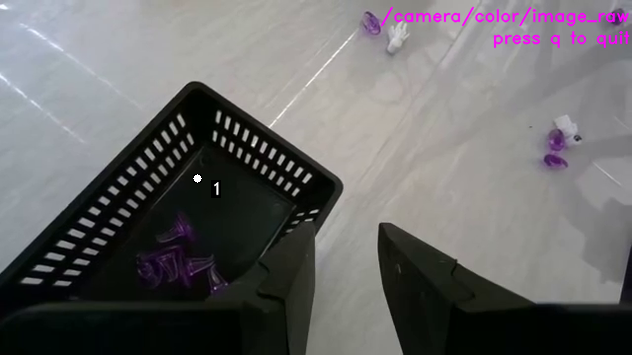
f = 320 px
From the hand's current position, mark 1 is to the left.
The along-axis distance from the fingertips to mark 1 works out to 0.11 m.
